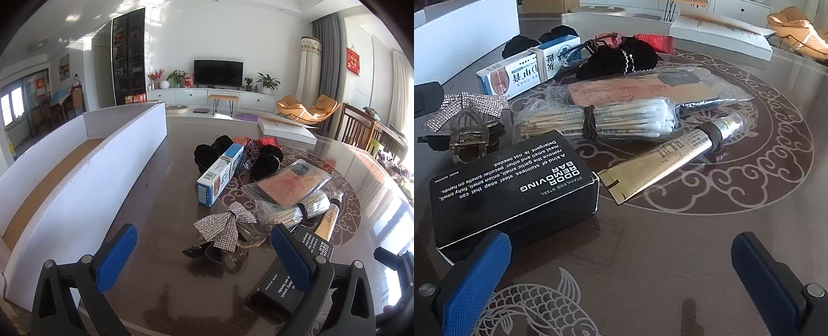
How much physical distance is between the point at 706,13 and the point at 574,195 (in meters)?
0.520

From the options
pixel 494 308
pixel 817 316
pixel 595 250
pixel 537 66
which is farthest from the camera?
pixel 537 66

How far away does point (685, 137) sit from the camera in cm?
21.1

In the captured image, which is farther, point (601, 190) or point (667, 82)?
point (667, 82)

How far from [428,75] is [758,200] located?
425mm

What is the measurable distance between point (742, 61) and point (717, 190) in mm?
319

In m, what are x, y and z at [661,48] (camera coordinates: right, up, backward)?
(0.062, 0.183, -0.373)

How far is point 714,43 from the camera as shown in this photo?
17.39 inches

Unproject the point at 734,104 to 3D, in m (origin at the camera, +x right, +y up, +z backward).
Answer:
(0.138, 0.076, -0.290)

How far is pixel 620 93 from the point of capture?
0.877ft

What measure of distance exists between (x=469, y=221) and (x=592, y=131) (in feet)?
0.407

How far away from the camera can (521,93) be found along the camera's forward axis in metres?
0.291

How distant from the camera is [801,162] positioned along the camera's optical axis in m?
0.222

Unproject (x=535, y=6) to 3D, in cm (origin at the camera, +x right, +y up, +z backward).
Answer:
(-100.1, 187.8, -252.1)

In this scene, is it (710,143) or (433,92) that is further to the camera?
(710,143)

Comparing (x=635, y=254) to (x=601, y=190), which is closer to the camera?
(x=635, y=254)

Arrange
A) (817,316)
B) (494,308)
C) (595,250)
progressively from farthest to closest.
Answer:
(595,250), (494,308), (817,316)

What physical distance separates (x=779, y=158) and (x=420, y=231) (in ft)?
1.059

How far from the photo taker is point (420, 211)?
16.7cm

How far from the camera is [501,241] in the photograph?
0.102m

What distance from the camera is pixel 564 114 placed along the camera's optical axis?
214mm

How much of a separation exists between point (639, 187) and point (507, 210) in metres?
0.096

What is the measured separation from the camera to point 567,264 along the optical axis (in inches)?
5.95
